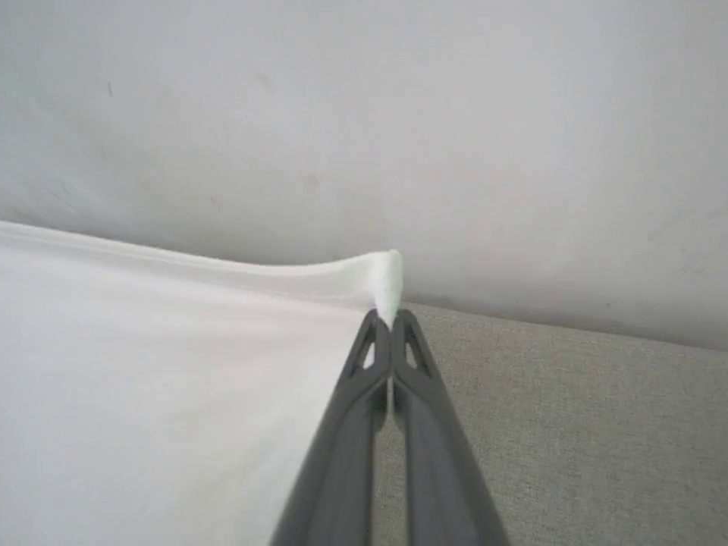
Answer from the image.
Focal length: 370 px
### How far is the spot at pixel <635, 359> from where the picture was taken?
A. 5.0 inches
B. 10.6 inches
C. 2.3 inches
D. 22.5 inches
B

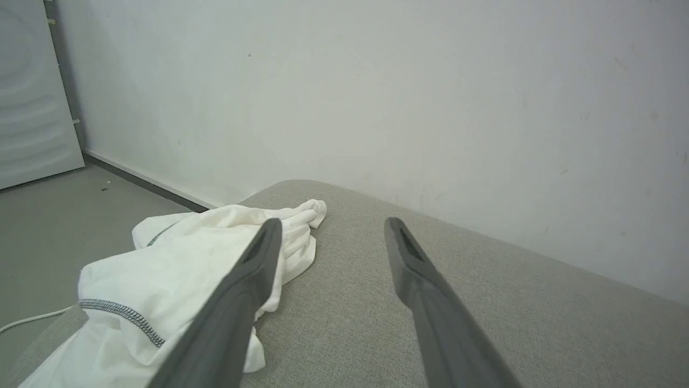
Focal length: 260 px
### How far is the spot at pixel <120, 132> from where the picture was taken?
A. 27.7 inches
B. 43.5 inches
B

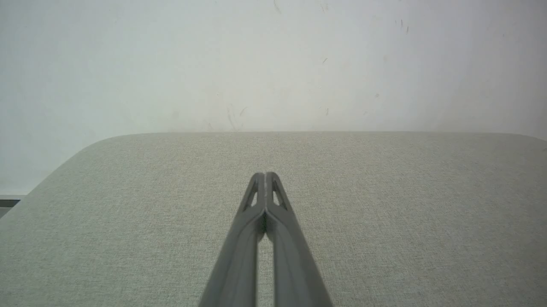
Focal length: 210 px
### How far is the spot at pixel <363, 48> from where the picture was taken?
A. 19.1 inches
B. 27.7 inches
A

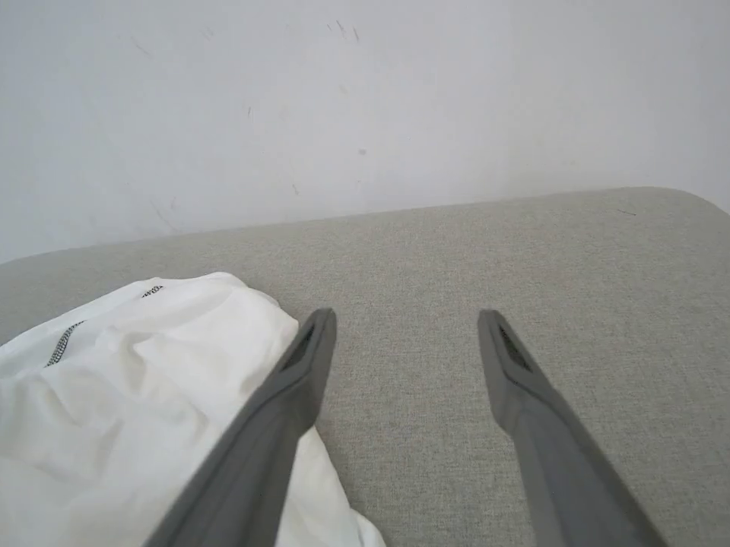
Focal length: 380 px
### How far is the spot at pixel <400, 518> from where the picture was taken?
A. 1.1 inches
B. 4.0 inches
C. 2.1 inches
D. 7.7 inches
D

